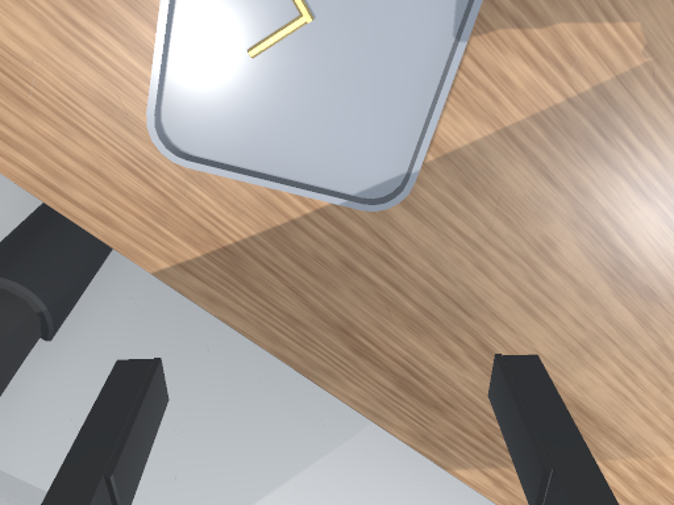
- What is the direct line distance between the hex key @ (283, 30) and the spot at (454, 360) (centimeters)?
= 33.9
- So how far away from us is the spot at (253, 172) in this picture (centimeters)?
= 42.7
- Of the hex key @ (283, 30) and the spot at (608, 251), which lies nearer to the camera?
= hex key @ (283, 30)
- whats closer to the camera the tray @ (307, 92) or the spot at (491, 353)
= tray @ (307, 92)
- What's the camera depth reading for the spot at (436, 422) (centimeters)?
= 57.4
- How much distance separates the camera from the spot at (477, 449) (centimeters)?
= 59.5
